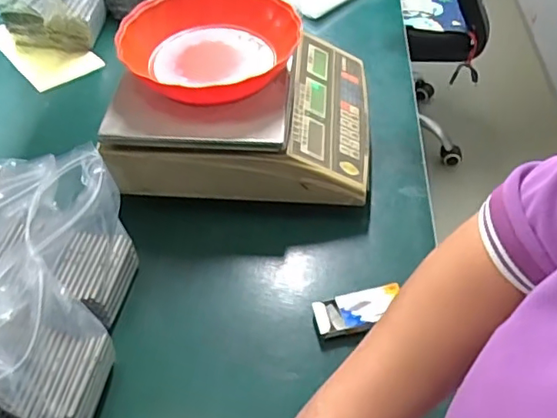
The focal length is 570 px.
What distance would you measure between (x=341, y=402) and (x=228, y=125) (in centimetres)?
35.9

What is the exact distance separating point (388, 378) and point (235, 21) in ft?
1.76

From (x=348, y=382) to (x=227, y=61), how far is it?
45.0 cm

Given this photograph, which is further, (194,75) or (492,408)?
(194,75)

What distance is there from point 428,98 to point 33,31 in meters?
1.38

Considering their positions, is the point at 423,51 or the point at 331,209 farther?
the point at 423,51

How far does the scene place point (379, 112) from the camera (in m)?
0.79

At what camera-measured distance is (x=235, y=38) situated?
2.375 feet

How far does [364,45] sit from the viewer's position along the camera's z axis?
909mm

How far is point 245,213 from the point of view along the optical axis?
67.8 cm

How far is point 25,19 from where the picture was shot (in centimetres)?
88.5

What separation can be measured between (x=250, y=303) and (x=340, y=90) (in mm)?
314

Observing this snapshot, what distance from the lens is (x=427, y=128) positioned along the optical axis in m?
1.66

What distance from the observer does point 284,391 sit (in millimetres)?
543

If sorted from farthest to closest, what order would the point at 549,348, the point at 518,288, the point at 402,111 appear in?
the point at 402,111
the point at 518,288
the point at 549,348

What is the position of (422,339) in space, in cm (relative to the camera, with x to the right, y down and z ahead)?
(8.3, 7.4, 33.1)

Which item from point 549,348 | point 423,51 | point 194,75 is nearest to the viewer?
point 549,348

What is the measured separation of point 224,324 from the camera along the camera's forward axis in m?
0.59

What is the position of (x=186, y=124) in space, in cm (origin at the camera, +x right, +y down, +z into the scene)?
(-10.1, -9.3, 62.2)

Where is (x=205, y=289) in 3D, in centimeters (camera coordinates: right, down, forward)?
(-8.0, 8.7, 62.4)

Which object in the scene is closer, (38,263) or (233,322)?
(38,263)

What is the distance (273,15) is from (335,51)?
13.7cm

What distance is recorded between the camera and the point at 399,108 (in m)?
0.81
